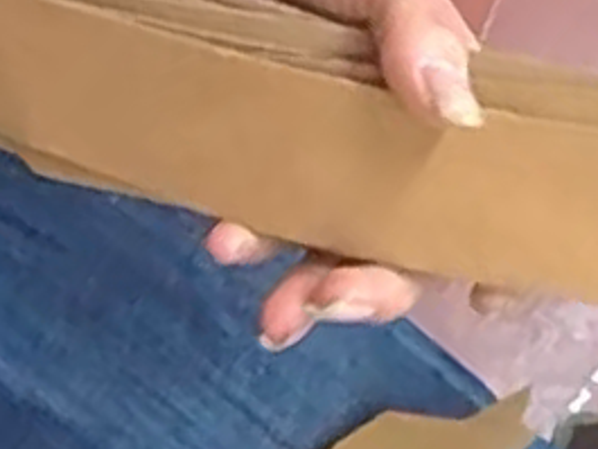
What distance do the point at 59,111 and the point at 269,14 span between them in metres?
0.062

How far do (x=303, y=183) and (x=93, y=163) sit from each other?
0.062 meters

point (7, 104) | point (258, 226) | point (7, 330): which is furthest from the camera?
point (7, 330)

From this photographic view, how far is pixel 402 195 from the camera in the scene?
11.87 inches

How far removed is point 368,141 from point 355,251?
0.026 meters

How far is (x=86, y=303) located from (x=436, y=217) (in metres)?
0.161

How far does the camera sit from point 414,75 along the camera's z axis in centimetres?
28.4

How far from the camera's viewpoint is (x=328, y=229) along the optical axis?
308 millimetres

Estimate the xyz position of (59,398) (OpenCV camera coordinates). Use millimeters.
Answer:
(-74, 54, 420)

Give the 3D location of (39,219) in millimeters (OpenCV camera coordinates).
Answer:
(-82, -1, 429)

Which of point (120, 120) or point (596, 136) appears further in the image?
point (120, 120)

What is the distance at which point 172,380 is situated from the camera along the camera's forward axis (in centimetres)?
43.2

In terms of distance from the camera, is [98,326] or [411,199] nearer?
[411,199]

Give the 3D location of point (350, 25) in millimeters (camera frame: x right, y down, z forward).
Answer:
(12, -47, 313)

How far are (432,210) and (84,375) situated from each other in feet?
0.537

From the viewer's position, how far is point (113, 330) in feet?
1.405

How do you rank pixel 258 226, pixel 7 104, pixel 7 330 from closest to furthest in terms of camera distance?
1. pixel 258 226
2. pixel 7 104
3. pixel 7 330

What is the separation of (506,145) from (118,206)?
17.5 cm

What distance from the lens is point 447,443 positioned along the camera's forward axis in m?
0.429

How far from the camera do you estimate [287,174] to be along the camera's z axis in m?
0.311

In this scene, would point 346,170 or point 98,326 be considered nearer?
point 346,170

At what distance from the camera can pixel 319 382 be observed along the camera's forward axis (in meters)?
0.444

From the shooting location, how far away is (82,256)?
0.430 metres
